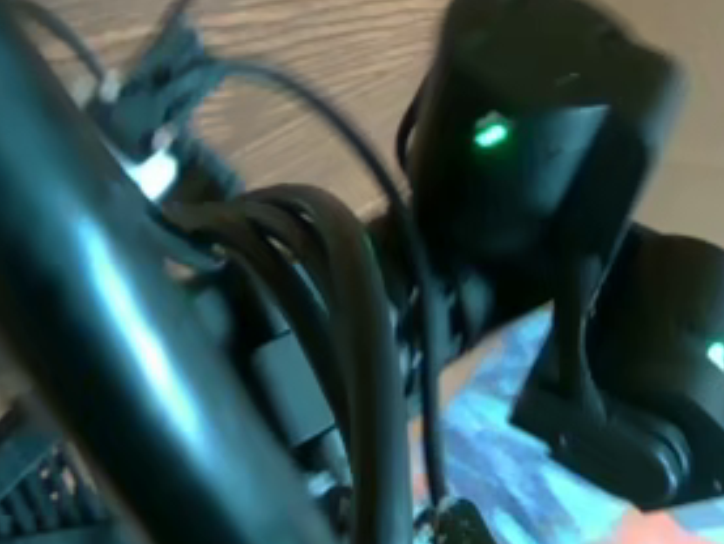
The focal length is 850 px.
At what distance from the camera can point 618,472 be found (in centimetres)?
24.8

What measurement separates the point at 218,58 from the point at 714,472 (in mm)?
329

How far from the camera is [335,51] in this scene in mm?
558

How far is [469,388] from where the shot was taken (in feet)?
3.74

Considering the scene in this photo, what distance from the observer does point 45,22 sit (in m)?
0.36

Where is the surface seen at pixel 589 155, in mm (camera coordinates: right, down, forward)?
(59, -30, 216)

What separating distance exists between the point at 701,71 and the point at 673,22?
0.06 metres

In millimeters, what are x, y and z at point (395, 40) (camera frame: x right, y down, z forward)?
(26, -172, 626)

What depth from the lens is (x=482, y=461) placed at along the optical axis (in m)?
1.18

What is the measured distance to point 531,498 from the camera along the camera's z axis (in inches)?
46.19

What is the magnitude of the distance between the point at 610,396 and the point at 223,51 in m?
0.31

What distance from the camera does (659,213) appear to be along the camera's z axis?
0.95 metres

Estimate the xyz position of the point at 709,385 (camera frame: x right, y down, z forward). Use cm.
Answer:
(10.1, 3.3, 24.1)

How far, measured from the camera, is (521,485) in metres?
1.17

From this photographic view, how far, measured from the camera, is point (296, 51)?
20.50 inches
